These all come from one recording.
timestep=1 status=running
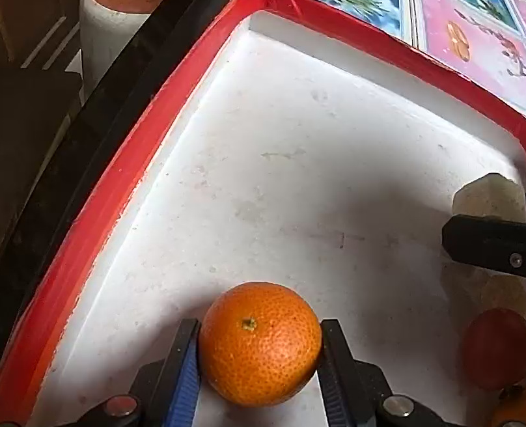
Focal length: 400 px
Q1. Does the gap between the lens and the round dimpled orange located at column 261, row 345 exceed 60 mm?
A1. yes

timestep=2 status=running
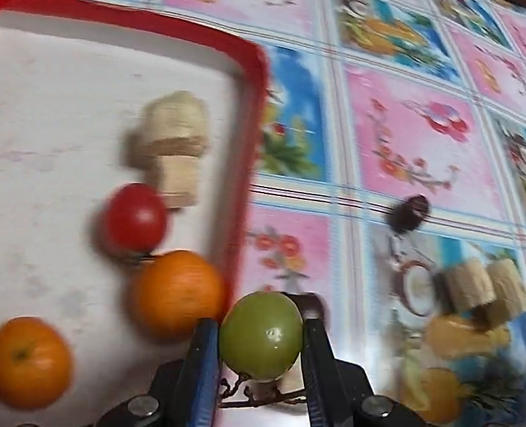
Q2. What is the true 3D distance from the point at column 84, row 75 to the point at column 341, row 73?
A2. 181 mm

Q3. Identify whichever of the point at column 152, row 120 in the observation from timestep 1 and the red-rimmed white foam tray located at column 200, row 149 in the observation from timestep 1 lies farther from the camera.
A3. the red-rimmed white foam tray located at column 200, row 149 in the observation from timestep 1

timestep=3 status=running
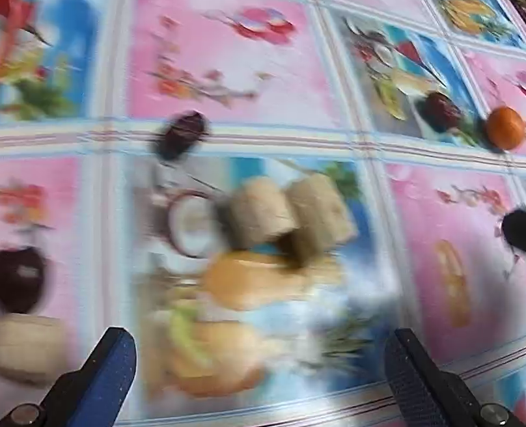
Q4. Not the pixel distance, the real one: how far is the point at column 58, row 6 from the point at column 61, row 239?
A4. 162 mm

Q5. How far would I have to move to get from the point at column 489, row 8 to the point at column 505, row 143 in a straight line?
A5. 238 mm

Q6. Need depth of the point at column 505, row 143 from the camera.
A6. 270 mm

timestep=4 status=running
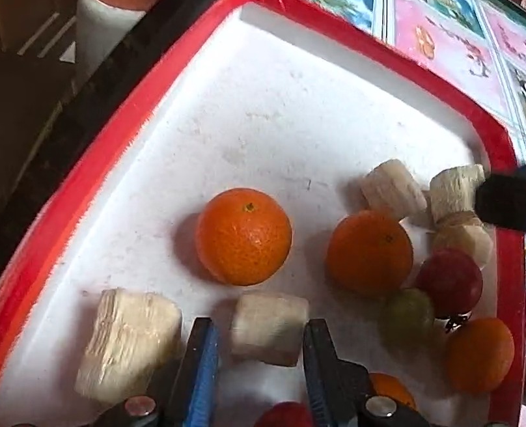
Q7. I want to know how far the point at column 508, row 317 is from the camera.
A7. 170 mm

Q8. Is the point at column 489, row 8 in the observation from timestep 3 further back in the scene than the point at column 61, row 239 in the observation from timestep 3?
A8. yes

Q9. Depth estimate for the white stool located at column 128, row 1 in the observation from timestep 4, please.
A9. 586 mm

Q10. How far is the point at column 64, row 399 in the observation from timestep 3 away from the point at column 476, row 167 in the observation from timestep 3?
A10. 286 mm

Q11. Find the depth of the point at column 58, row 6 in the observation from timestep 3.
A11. 212 mm

